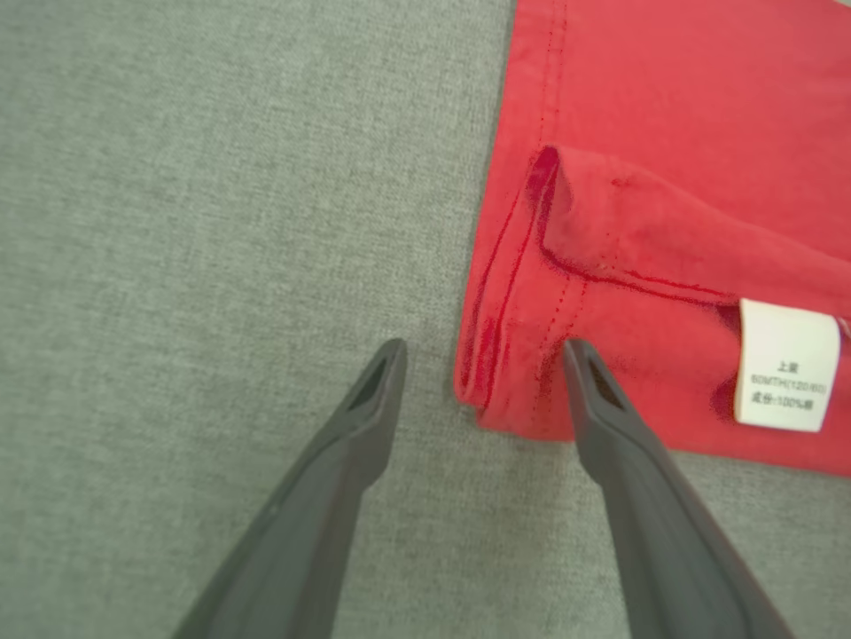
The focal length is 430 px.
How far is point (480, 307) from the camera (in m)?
0.100
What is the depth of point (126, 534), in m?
0.079
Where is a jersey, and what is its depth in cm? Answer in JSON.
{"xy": [751, 152], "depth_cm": 13.8}
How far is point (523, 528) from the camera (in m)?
0.096
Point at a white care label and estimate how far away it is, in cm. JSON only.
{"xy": [790, 335], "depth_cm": 10.1}
